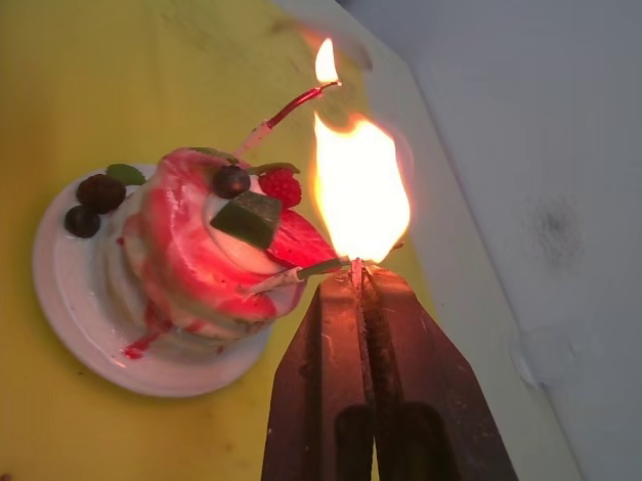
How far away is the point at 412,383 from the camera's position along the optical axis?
0.061 m

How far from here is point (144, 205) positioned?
15.4cm

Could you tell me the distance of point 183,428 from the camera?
0.596 feet

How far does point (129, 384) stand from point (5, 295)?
5.9cm

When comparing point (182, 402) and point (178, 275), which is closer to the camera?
point (178, 275)

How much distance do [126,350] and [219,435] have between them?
64 millimetres

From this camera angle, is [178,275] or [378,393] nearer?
[378,393]

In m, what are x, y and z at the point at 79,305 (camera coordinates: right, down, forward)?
(-0.099, 0.027, 0.162)

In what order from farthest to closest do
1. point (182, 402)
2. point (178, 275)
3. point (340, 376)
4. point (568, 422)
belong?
1. point (568, 422)
2. point (182, 402)
3. point (178, 275)
4. point (340, 376)

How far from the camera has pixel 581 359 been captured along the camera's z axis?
0.505m

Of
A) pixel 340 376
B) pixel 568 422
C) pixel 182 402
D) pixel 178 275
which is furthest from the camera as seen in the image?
pixel 568 422

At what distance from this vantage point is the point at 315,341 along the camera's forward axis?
0.233 feet

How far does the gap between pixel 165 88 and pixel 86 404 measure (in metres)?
0.202

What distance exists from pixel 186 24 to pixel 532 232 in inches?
21.58

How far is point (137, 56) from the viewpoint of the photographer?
0.264m

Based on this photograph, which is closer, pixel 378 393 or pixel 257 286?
pixel 378 393

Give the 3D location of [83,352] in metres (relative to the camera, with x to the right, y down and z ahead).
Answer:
(-0.094, 0.045, 0.158)

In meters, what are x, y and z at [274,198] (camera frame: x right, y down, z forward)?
(-0.019, -0.018, 0.167)

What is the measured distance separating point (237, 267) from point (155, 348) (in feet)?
0.179

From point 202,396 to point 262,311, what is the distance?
7.1 cm

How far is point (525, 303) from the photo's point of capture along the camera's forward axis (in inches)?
23.40

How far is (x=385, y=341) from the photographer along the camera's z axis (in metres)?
0.069

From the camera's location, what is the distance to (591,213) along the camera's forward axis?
1.836ft
